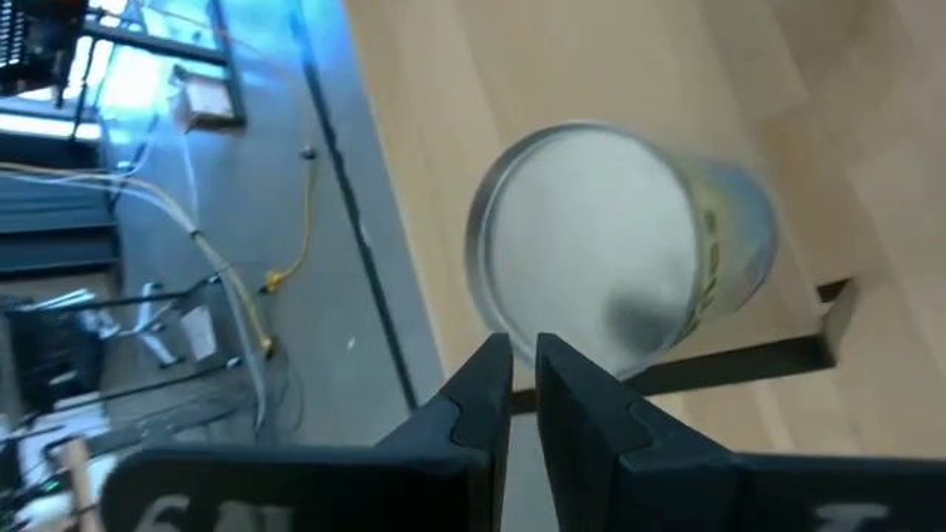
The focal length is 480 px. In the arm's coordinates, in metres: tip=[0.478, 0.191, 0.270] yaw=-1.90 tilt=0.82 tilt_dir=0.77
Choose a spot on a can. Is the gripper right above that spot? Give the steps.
Can: pixel (591, 238)
Where the gripper would land: (783, 297)
Error right in the image ≈ 0.005 m, after correcting for the viewing angle (in raw pixels, the point is left of the landing spot)
Error up in the image ≈ 0.027 m
Image right, in the arm's axes = (cos(yaw), sin(yaw)) = (cos(-1.90), sin(-1.90)) = (-0.323, -0.946)
Image up, in the arm's axes = (-sin(yaw), cos(yaw)) = (0.946, -0.323)
Move = error right × image right + error up × image up = 0.005 × (-0.323, -0.946) + 0.027 × (0.946, -0.323) = (0.024, -0.013) m
Goal = tip + move = (0.478, 0.191) + (0.024, -0.013) = (0.502, 0.178) m
Distance to move = √(0.024² + (-0.013)²) = 0.027 m
Lined up (within 0.02 m)? 0.027 ≥ 0.02, so no
